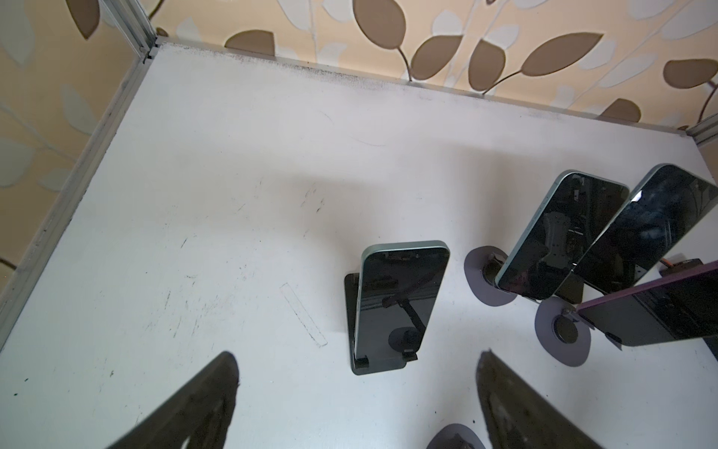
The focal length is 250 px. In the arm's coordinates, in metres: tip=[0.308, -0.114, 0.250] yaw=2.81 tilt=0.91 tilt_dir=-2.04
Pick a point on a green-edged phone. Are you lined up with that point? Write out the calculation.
Green-edged phone: pixel (400, 303)
Going straight down, the gripper lands at: (324, 351)
Gap right in the image ≈ 0.062 m
Gap up in the image ≈ 0.039 m
Image right, in the arm's axes = (cos(yaw), sin(yaw)) = (cos(2.81), sin(2.81)) = (-0.946, 0.326)
Image up, in the arm's axes = (-sin(yaw), cos(yaw)) = (-0.326, -0.946)
Move = gap right × image right + gap up × image up = 0.062 × (-0.946, 0.326) + 0.039 × (-0.326, -0.946) = (-0.071, -0.017) m
New position = tip + move = (0.308, -0.114) + (-0.071, -0.017) = (0.237, -0.131) m
Length of the move = √((-0.071)² + (-0.017)²) = 0.073 m
Lined up (within 0.02 m)? 0.073 ≥ 0.02, so no
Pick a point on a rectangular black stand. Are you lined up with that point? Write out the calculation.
Rectangular black stand: pixel (379, 367)
Going straight down, the gripper lands at: (324, 351)
Gap right in the image ≈ 0.066 m
Gap up in the image ≈ -0.016 m
Image right, in the arm's axes = (cos(yaw), sin(yaw)) = (cos(2.81), sin(2.81)) = (-0.946, 0.326)
Image up, in the arm's axes = (-sin(yaw), cos(yaw)) = (-0.326, -0.946)
Move = gap right × image right + gap up × image up = 0.066 × (-0.946, 0.326) + (-0.016) × (-0.326, -0.946) = (-0.057, 0.037) m
New position = tip + move = (0.308, -0.114) + (-0.057, 0.037) = (0.251, -0.077) m
Length of the move = √((-0.057)² + 0.037²) = 0.068 m
Lined up (within 0.02 m)? 0.068 ≥ 0.02, so no
